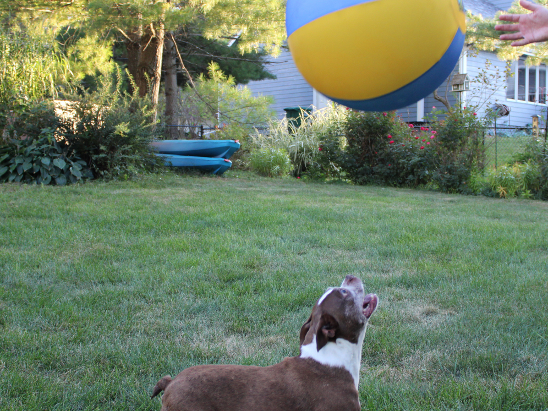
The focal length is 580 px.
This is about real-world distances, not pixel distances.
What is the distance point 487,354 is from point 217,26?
9424mm

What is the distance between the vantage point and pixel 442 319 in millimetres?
3427

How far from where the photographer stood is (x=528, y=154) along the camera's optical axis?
10602mm

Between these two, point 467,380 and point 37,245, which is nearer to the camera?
point 467,380

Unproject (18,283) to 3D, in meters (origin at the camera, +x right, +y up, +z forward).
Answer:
(-1.74, -0.53, 3.95)

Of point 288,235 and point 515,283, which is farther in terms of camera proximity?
point 288,235

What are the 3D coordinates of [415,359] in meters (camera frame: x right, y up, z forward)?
(0.70, -0.76, 2.89)

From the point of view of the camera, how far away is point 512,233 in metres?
5.93

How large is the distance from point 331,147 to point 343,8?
10025 mm

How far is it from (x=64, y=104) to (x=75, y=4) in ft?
9.33

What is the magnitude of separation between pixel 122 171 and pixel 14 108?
2.03 meters

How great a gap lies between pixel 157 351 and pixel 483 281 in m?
2.43

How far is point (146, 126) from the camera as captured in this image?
979cm

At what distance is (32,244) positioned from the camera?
16.4 feet

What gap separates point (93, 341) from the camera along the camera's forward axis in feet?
9.82

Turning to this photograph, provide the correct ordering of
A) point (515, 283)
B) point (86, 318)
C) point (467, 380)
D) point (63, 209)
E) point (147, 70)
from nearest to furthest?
point (467, 380) < point (86, 318) < point (515, 283) < point (63, 209) < point (147, 70)

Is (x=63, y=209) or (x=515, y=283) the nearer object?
(x=515, y=283)

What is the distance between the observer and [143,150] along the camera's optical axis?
10.0 metres

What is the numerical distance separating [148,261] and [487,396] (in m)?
2.86

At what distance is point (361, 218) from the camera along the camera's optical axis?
6.69 metres

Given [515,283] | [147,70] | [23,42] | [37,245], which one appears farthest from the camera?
[147,70]

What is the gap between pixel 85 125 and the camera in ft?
30.1

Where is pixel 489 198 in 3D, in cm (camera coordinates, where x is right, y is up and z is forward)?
(351, 11, 956)
